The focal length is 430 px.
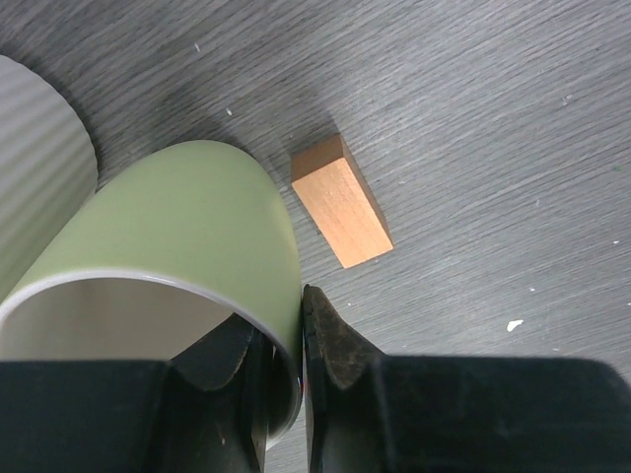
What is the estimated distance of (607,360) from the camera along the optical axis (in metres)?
0.270

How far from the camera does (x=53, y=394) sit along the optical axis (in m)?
0.031

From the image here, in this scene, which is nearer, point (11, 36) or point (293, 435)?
point (11, 36)

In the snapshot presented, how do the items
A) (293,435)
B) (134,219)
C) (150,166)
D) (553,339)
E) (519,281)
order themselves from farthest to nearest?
(293,435)
(553,339)
(519,281)
(150,166)
(134,219)

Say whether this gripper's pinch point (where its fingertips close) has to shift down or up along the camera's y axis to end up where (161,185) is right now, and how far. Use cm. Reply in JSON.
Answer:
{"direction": "up", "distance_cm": 3.3}

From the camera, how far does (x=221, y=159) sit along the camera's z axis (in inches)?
5.88

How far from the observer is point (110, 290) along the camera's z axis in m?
0.148

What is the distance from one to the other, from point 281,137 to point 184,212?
8.4 centimetres

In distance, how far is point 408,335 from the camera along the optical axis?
25.4 centimetres

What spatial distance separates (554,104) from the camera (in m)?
0.178

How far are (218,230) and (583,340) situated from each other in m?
0.245

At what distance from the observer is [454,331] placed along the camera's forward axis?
0.253 m

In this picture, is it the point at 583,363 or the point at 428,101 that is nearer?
the point at 583,363

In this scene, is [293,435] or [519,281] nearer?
[519,281]

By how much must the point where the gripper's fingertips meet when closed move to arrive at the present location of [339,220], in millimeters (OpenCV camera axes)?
(20, -26, 30)

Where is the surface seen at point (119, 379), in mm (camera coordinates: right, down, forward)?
(-15, 11, 32)

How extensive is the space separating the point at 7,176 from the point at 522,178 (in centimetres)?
20.1

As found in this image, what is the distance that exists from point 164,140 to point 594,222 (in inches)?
8.08

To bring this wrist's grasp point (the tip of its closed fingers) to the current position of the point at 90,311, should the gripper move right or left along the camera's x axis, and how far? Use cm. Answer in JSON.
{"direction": "left", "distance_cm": 6.5}

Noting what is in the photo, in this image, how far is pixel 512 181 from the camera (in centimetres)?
19.8

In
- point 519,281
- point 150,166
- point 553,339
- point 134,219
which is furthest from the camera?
point 553,339

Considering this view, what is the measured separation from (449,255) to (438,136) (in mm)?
66

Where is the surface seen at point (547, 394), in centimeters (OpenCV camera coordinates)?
(1.8, 1.2, 3.3)

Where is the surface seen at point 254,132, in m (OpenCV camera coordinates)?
(-0.026, -0.044, 0.181)

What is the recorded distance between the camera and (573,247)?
0.721 ft

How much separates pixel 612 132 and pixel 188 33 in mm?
179

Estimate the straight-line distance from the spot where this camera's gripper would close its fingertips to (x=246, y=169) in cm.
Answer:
4.5
